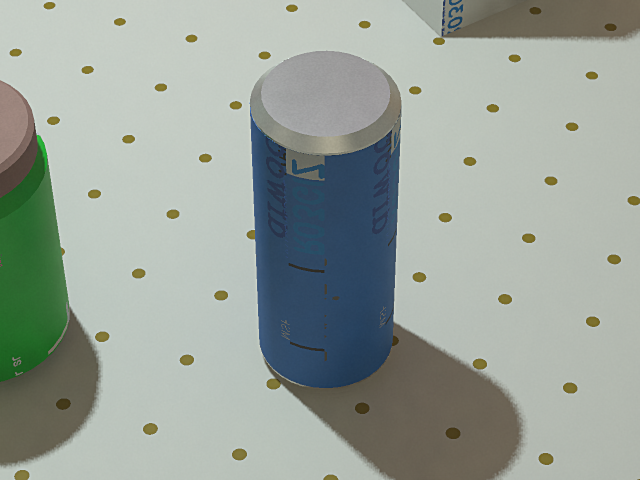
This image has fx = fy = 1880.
Measured from the camera, the can located at x=325, y=216 is 0.66 m away.
The camera is separated from point x=331, y=360 by 0.72 m.
Point x=459, y=26 and the can located at x=325, y=216 sit about 0.25 m from each other.
Of point x=375, y=265 and point x=459, y=26, the shallower in depth is point x=375, y=265.
distance from point x=368, y=71 to point x=375, y=265 is roughly 0.07 m
Point x=368, y=71 is at a depth of 0.66 m.
